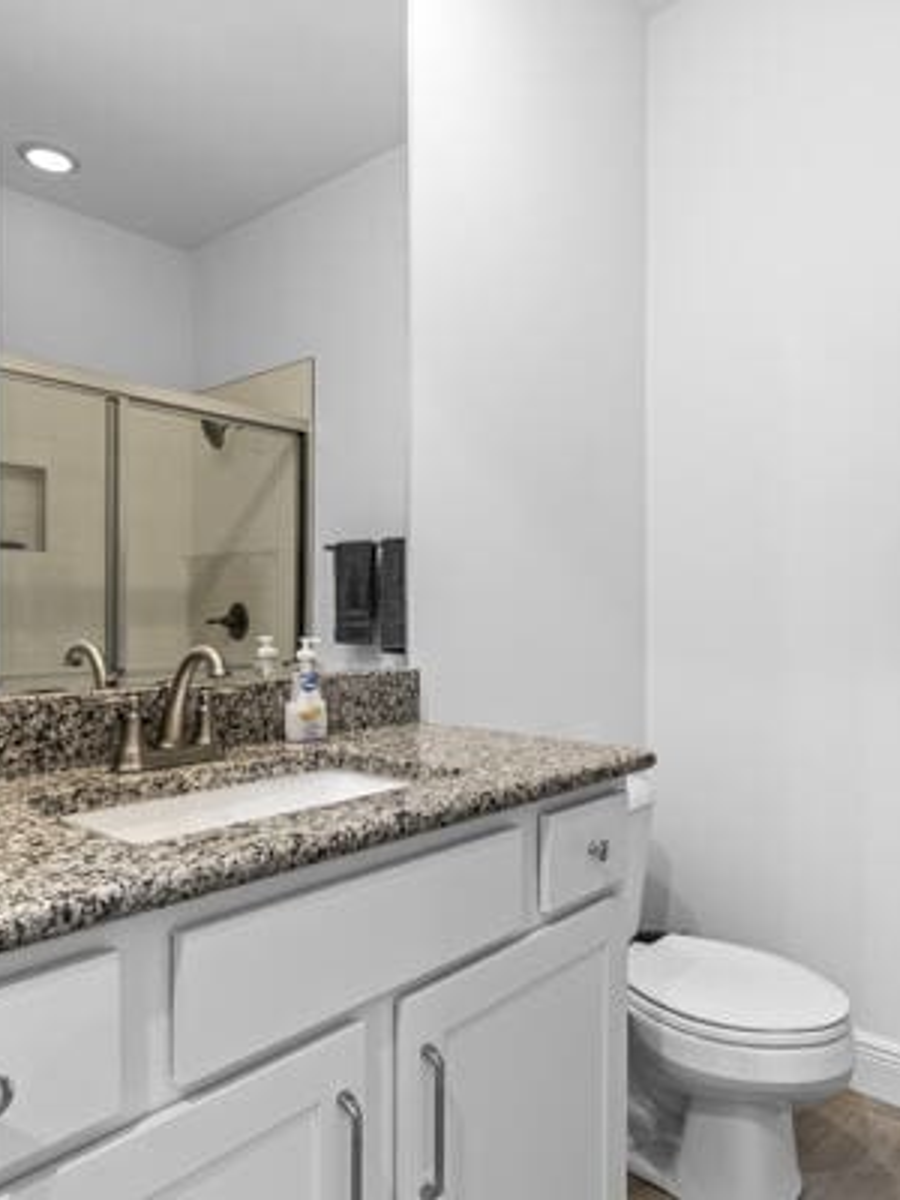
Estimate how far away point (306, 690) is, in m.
1.49
